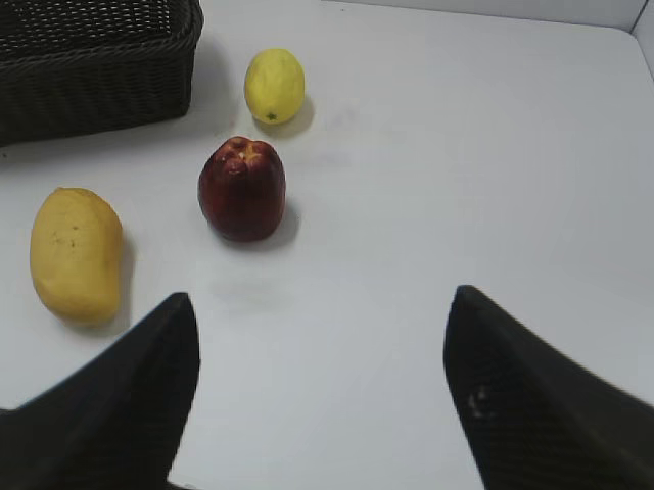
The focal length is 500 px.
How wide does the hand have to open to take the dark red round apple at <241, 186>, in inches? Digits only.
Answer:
2.6
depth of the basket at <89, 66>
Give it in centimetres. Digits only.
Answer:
40.3
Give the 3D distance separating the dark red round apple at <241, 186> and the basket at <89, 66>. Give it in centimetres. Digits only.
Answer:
16.5
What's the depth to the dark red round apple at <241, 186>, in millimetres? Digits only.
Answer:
365
